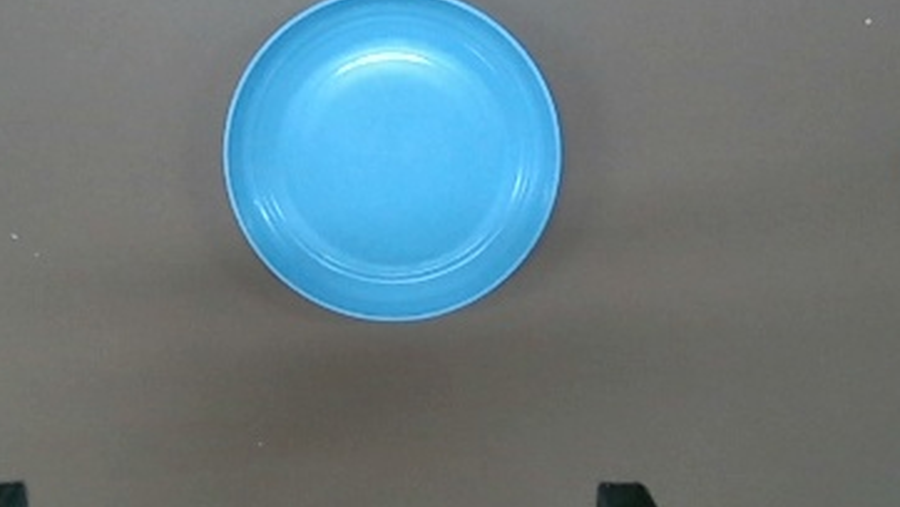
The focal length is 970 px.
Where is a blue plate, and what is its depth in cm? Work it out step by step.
Position in the image: (394, 135)
Edge pixels: (225, 154), (560, 154)
Span in pixels = 560 - 225 = 335 px
True span: about 19.7 cm
Distance from the camera = focal length * true span / span in pixels = 970 * 19.7 / 335 = 57.0 cm
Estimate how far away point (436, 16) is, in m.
0.56
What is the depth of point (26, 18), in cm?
58.3
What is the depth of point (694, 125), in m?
0.58
